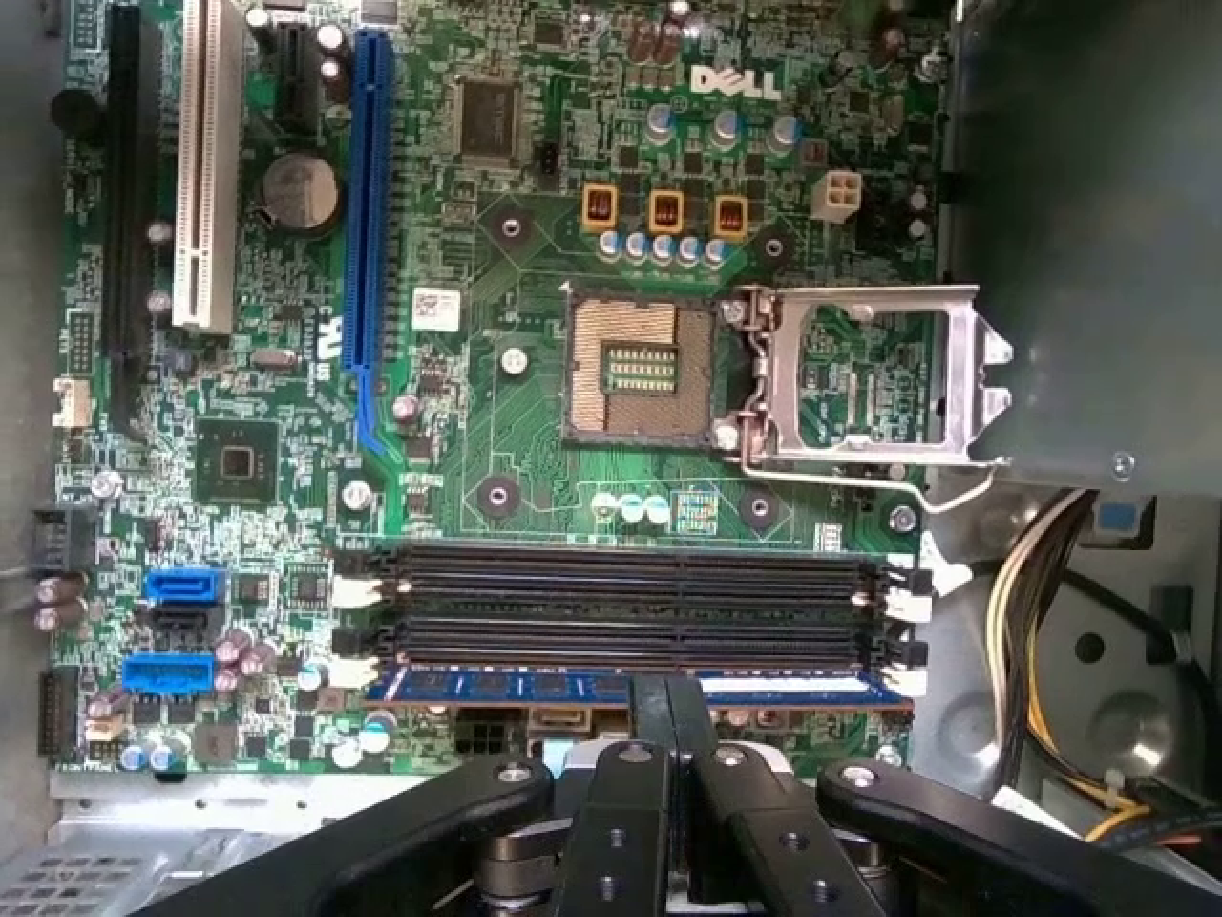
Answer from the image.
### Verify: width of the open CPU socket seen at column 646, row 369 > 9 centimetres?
no

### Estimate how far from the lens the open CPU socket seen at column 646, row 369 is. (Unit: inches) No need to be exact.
8 inches

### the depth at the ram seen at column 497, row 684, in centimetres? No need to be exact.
20 centimetres

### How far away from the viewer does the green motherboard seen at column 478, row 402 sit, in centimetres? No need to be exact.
21 centimetres

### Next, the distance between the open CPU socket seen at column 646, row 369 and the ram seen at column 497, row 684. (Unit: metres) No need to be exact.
0.09 metres

